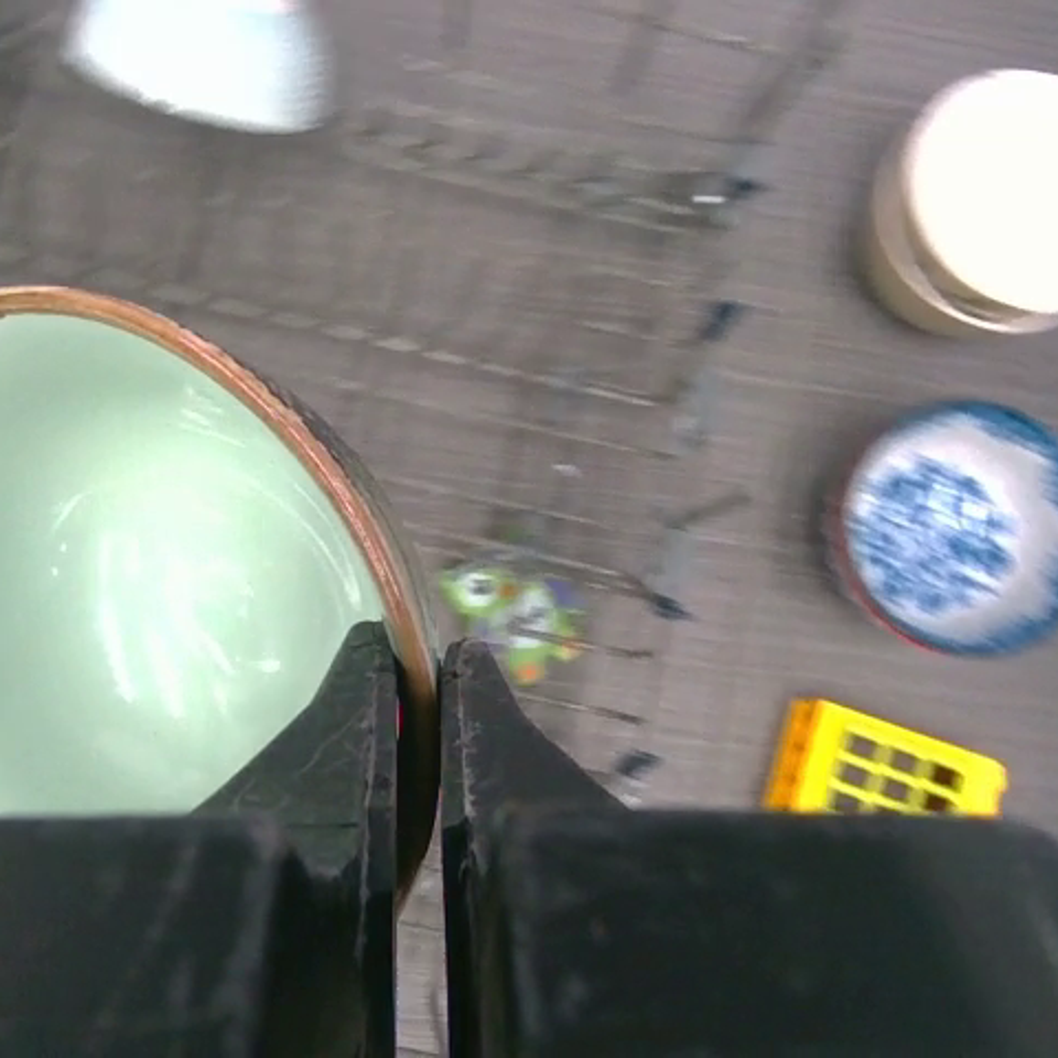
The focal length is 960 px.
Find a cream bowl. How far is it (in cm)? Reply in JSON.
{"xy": [1021, 199], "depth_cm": 44.3}
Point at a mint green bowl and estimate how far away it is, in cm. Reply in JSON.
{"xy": [95, 574], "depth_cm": 18.0}
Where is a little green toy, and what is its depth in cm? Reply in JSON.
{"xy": [514, 616], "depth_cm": 46.8}
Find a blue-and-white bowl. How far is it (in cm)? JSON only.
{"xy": [966, 527], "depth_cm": 47.9}
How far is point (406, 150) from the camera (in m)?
0.513
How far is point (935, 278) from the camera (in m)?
0.455
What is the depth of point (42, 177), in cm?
49.6
